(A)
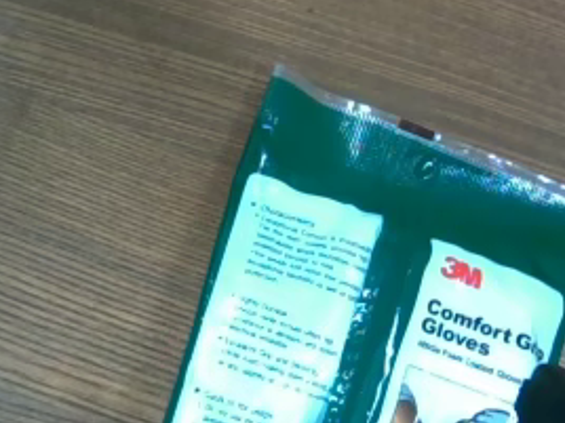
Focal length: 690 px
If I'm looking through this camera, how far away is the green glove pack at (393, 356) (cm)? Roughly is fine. 25 cm
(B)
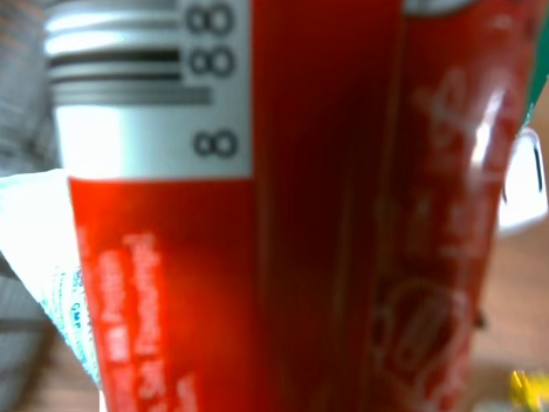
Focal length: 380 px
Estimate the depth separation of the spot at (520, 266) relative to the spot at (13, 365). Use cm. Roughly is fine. 19 cm
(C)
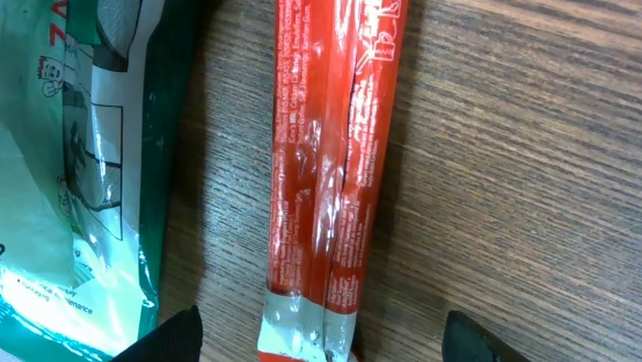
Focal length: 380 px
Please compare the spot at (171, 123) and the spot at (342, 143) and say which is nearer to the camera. the spot at (342, 143)
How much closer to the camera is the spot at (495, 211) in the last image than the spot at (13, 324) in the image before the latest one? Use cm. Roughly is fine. 26 cm
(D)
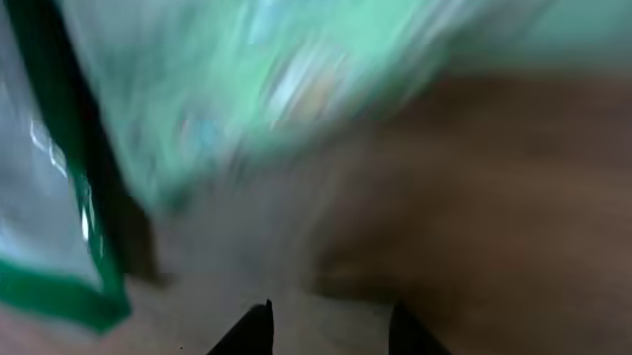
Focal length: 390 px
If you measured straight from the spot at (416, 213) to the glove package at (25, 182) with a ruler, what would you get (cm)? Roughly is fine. 12 cm
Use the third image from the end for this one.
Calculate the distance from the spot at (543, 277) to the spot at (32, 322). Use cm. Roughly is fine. 65 cm
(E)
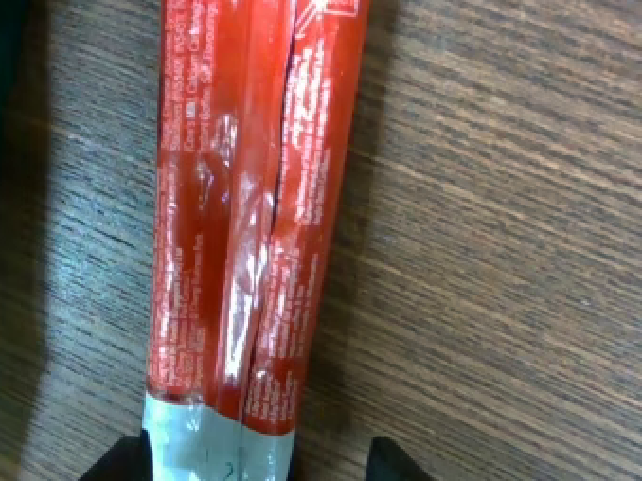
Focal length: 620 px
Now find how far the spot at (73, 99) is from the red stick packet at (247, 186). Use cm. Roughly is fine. 4 cm
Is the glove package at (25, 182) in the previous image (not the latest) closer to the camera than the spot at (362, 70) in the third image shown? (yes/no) no
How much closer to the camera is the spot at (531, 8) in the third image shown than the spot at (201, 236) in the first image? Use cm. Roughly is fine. 18 cm
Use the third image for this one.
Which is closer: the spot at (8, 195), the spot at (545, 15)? the spot at (545, 15)
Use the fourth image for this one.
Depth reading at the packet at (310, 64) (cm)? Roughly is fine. 8 cm
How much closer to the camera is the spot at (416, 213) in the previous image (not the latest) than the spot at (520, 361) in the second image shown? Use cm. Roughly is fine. 42 cm
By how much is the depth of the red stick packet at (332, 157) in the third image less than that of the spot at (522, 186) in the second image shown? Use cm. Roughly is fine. 41 cm
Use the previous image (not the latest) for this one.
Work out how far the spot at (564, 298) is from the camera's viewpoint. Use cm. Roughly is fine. 7 cm
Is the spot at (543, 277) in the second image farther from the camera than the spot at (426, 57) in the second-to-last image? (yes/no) yes
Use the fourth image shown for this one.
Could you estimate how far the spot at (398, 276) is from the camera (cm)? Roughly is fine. 9 cm
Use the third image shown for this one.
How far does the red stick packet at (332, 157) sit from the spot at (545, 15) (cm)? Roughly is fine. 5 cm
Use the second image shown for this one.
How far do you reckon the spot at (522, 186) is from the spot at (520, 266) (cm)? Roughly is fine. 12 cm
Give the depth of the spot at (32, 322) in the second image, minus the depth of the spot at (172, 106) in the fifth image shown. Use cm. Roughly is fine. 29 cm
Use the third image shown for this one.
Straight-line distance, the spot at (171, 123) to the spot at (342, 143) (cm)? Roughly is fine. 5 cm
